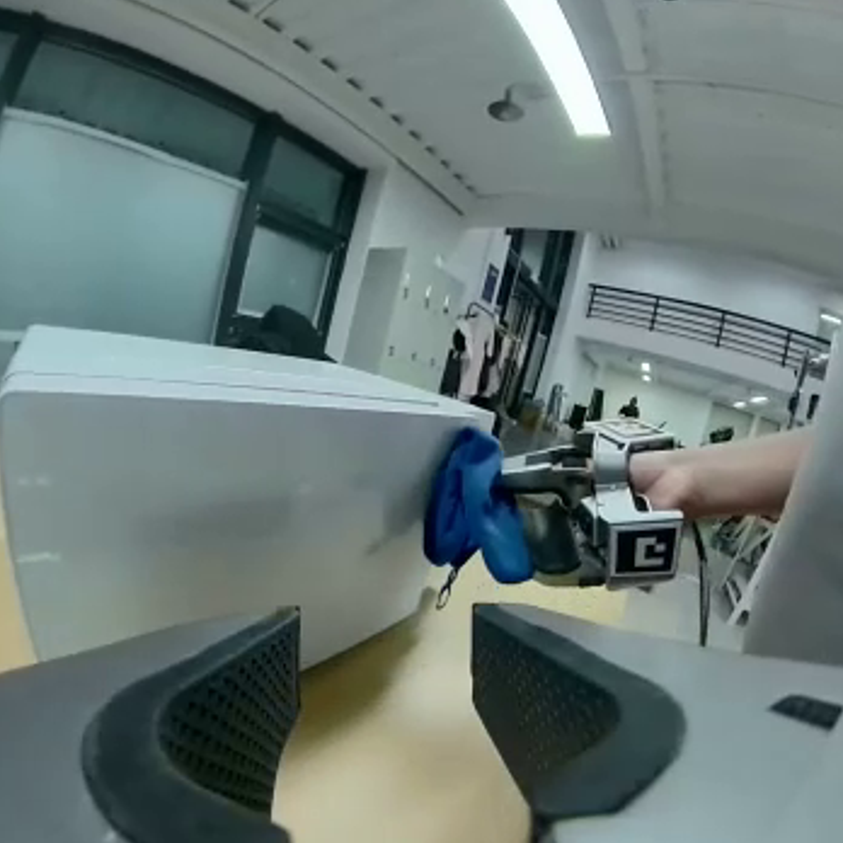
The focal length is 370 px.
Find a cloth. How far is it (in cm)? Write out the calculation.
Pixel: (466, 502)
Opposite edges: (427, 505), (517, 505)
Apparent span = 517 − 427 = 90 px
Actual span ≈ 8.2 cm
Depth = focal length × actual span / apparent span = 370 × 8.2 / 90 = 33.7 cm
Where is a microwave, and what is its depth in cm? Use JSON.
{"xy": [216, 488], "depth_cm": 17.9}
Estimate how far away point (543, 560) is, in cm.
28.1
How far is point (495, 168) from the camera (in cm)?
296.5
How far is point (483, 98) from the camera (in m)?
2.004
